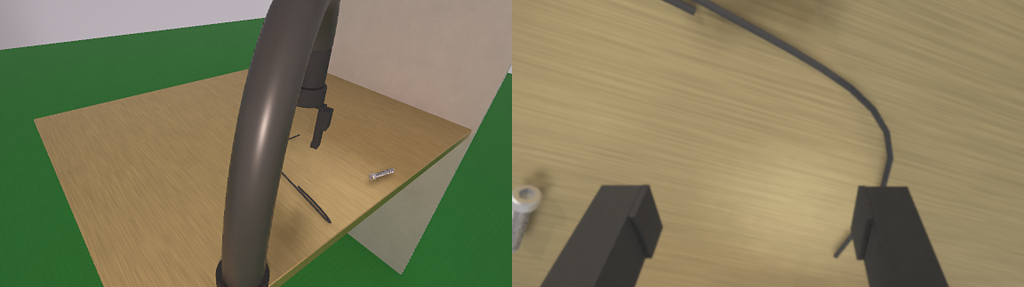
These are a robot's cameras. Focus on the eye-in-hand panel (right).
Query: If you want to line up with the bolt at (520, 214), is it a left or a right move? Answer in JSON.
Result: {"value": "left"}
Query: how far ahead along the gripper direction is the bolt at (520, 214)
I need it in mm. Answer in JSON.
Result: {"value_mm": 81}
